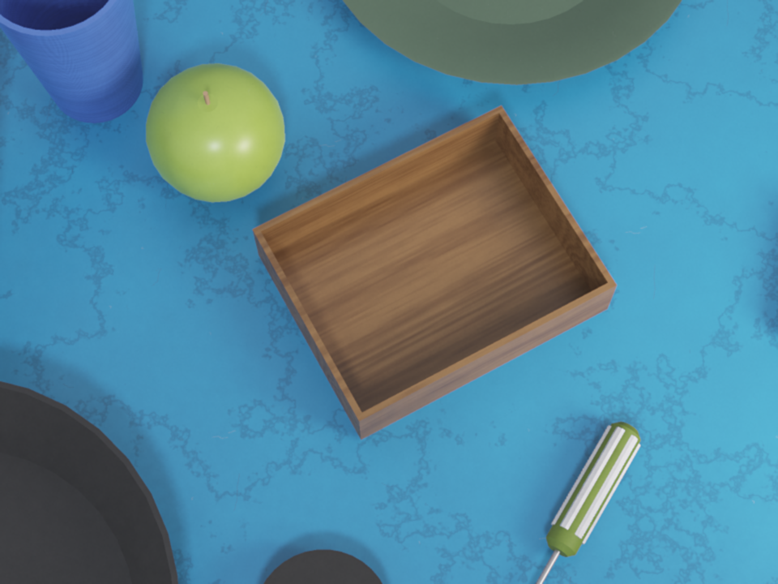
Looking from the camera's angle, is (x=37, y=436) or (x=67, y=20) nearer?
(x=37, y=436)

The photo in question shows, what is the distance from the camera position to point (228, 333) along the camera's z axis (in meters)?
0.763

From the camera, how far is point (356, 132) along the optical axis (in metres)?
0.804

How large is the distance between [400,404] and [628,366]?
0.126 meters

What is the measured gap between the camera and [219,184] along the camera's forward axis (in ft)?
2.445

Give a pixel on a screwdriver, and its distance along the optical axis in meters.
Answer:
[591, 492], 0.714 meters

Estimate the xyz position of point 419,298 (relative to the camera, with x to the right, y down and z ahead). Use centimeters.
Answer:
(1.6, 0.4, 76.6)

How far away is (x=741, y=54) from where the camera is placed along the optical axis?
820 millimetres

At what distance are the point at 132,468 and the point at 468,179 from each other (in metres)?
0.242

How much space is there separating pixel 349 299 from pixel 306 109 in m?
0.118

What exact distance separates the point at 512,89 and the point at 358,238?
12.6 centimetres

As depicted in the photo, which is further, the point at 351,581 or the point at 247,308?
the point at 247,308

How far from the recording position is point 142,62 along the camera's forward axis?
2.692 ft

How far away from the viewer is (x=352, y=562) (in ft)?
2.302

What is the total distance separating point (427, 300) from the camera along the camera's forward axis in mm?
766

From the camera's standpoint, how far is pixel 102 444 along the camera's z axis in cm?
69.8

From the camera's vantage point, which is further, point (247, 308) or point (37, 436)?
point (247, 308)

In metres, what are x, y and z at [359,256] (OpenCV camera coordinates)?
(-0.016, -0.019, 0.775)
